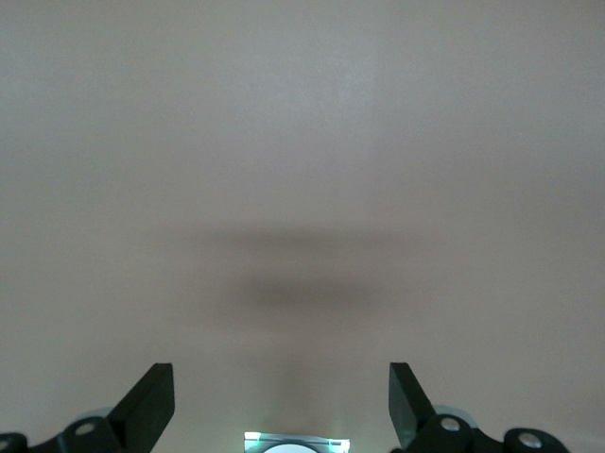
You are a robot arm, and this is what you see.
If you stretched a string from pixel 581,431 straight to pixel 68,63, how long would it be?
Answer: 103.7 cm
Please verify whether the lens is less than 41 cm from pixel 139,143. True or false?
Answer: False
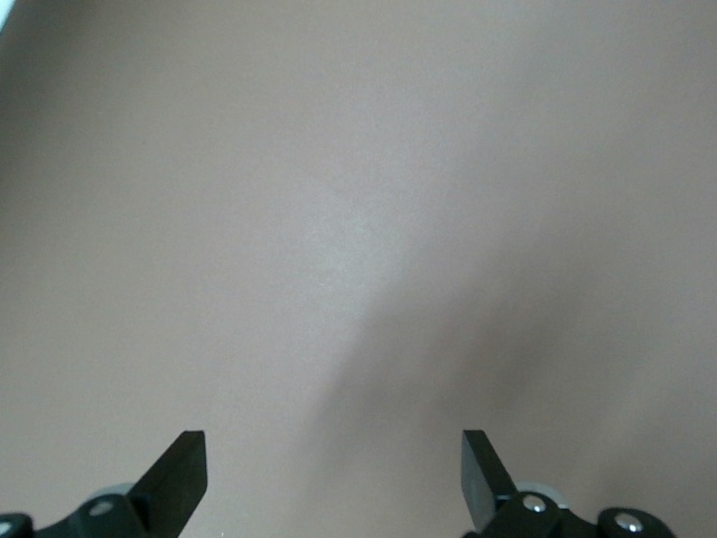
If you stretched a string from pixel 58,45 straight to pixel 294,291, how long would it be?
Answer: 25.9 cm
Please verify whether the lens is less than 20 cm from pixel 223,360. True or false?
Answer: False
